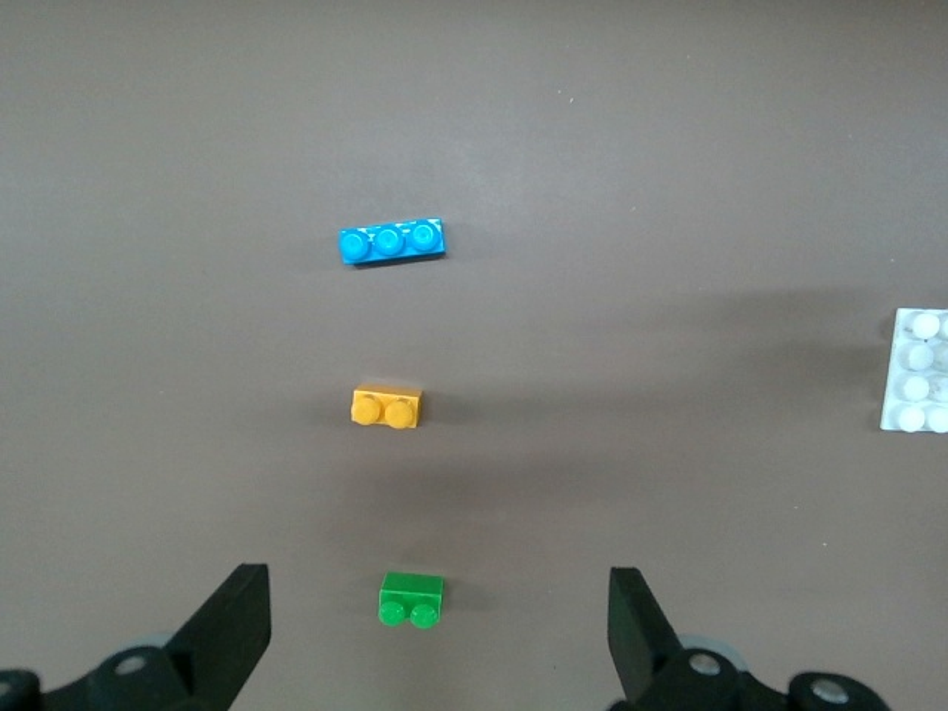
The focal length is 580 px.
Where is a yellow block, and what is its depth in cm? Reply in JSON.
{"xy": [387, 408], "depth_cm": 54.0}
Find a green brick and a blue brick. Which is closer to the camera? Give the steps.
Green brick: at (411, 602), depth ≈ 57.7 cm
Blue brick: at (391, 242), depth ≈ 51.5 cm
Compare the depths: 51.5 < 57.7
Closer to the camera: blue brick
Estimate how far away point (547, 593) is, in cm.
61.9
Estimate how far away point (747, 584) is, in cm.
62.1
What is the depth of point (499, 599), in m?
0.62
